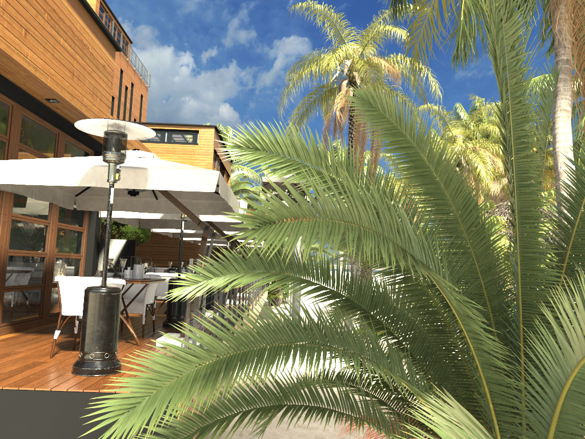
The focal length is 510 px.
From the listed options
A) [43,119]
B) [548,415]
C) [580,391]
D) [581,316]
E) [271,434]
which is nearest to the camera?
[581,316]

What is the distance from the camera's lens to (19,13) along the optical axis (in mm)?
5990

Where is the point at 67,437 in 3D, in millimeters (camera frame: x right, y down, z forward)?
(-1637, 1658, 3689)

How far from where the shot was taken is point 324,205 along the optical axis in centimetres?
222

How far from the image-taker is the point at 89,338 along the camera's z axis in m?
4.24

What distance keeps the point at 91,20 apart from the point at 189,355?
7276 mm

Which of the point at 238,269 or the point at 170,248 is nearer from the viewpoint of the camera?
the point at 238,269

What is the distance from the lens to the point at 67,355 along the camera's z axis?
197 inches

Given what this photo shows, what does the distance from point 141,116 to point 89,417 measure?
127ft

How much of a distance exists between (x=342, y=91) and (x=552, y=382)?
1773 centimetres

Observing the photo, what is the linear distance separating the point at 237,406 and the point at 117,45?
786 centimetres

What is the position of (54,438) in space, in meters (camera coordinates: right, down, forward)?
(-1.73, 1.66, 3.68)

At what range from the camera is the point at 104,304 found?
14.0 feet

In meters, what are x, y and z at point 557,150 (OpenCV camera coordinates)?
(5.17, -1.16, 9.89)

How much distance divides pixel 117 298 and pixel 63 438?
1144 millimetres

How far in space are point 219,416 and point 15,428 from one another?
1.67 metres

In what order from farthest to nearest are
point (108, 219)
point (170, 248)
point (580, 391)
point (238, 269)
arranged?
point (170, 248), point (108, 219), point (238, 269), point (580, 391)

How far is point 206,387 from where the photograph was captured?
243 cm

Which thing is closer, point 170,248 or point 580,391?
point 580,391

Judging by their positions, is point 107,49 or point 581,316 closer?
point 581,316

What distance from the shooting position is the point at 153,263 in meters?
21.9

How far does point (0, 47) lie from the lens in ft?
16.4

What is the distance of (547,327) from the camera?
9.96 feet
